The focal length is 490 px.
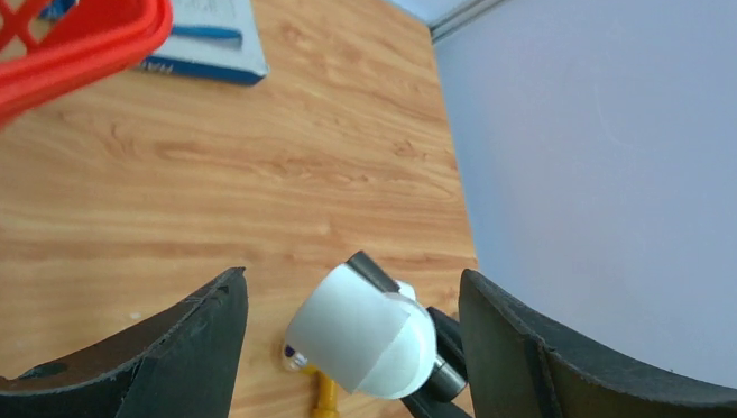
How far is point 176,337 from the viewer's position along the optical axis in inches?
3.49

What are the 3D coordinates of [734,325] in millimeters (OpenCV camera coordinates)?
(484, 154, 643)

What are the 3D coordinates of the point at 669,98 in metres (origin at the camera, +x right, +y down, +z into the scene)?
(0.439, -0.161, 0.718)

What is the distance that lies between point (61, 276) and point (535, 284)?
2.287 feet

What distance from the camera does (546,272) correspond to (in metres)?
0.81

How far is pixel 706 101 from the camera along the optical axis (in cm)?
68.8

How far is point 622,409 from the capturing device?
6.0 centimetres

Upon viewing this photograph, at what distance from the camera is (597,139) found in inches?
30.61

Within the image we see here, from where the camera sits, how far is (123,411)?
66 mm

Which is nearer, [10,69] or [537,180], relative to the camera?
[10,69]

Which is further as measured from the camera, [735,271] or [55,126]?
[735,271]

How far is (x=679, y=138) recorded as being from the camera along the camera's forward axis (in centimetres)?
70.5

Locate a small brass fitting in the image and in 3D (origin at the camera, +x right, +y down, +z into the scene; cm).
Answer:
(324, 402), at (-4.4, 19.2, 47.4)

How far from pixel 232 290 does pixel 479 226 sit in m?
0.80

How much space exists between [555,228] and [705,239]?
0.20 m

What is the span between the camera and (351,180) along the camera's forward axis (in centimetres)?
63.3

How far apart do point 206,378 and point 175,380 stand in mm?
21

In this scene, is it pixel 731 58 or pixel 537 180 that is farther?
pixel 537 180
